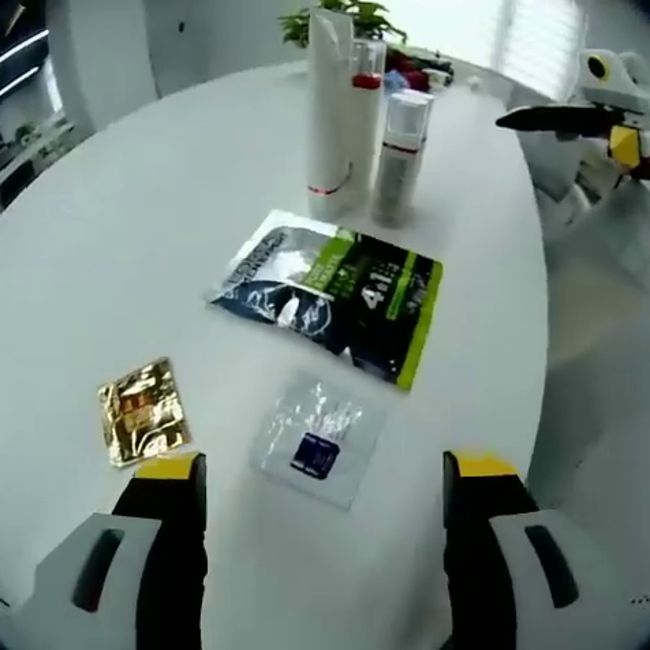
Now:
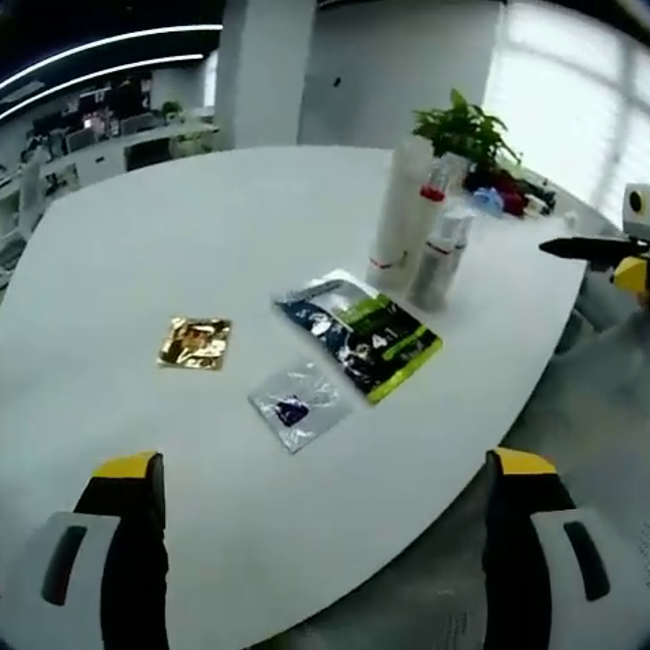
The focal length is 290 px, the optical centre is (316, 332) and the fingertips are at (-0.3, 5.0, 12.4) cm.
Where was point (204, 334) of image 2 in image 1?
[144, 396]
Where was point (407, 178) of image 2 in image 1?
[333, 69]
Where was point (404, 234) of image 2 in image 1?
[344, 141]
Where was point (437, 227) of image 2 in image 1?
[393, 121]
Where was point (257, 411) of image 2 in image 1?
[273, 480]
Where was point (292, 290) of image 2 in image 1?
[226, 273]
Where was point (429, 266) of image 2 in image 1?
[394, 174]
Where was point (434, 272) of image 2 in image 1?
[403, 179]
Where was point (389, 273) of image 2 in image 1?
[339, 196]
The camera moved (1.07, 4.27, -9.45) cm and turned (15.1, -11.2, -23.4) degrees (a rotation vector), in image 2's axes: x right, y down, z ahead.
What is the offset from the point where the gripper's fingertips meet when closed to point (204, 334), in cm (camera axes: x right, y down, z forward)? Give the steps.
Same point in image 1: (144, 396)
Lens distortion: large, but it has little effect on this depth
Without the rotation = (144, 396) rotated by (-15.1, 11.2, 23.4) degrees = (179, 407)
Disparity in y = 407 - 334 = 73 px
Pixels from centre = 407 - 332 = 75 px
Depth = (focal length * move down - pixels from centre * move ahead) / disparity = (290 * 4.27 - 75 * (-9.45)) / 73 = (1238.3 - (-708.75)) / 73 = 1947.05 / 73 = 26.7 cm
Right of the camera ≈ -10.9 cm
Down from the camera ≈ 0.1 cm
From the fingertips = (right, down, depth) - fingertips = (-10.9, 0.1, 26.7) - (-0.3, 5.0, 12.4) = (-10.6, -4.9, 14.3) cm
Between the fingers? no
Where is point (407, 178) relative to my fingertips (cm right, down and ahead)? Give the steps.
Same point in image 1: (333, 69)
Lens distortion: too large to triangulate
Depth by eye ≈ 25.2 cm
Right of the camera ≈ 9.2 cm
Down from the camera ≈ -15.6 cm
From the fingertips = (right, down, depth) - fingertips = (9.2, -15.6, 25.2) - (-0.3, 5.0, 12.4) = (9.5, -20.6, 12.8) cm
Between the fingers? no
